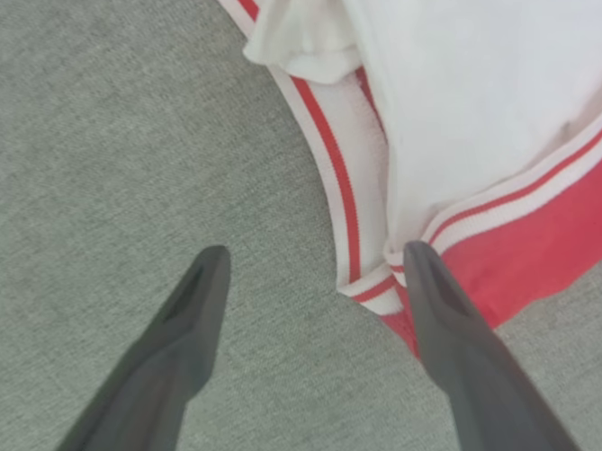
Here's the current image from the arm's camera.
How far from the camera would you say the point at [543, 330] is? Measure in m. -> 0.157
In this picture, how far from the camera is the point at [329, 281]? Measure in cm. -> 15.2
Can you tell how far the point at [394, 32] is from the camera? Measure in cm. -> 12.1
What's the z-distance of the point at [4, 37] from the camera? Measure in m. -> 0.143
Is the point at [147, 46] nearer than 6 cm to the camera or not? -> No.
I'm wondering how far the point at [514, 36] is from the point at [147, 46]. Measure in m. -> 0.112
